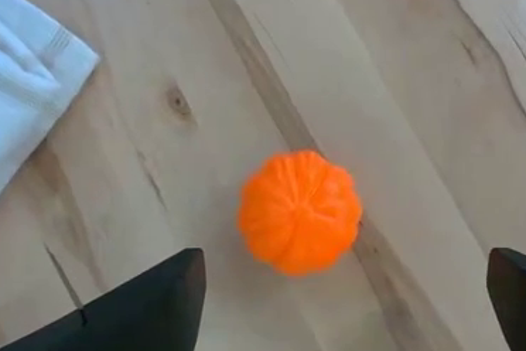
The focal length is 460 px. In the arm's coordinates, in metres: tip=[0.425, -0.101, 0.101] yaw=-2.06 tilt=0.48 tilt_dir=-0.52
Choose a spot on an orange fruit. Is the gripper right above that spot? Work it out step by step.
Orange fruit: at (299, 213)
Going straight down, the gripper lands at: (340, 258)
Error right in the picture ≈ -0.016 m
Error up in the picture ≈ 0.017 m
Picture right, in the arm's axes = (cos(yaw), sin(yaw)) = (cos(-2.06), sin(-2.06)) = (-0.470, -0.883)
Picture up, in the arm's axes = (-sin(yaw), cos(yaw)) = (0.883, -0.470)
Move = error right · picture right + error up · picture up = -0.016 · (-0.470, -0.883) + 0.017 · (0.883, -0.470) = (0.023, 0.006) m
Target = tip + move = (0.425, -0.101) + (0.023, 0.006) = (0.448, -0.095) m
Distance to move = √(0.023² + 0.006²) = 0.024 m
Lined up (within 0.02 m)? 0.024 ≥ 0.02, so no
